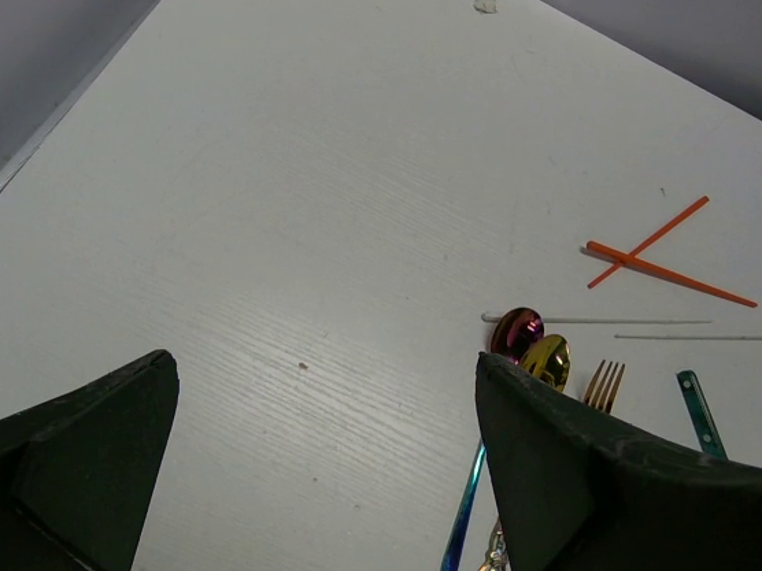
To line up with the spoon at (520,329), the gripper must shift right.
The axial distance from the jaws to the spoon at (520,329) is 16.7 cm.
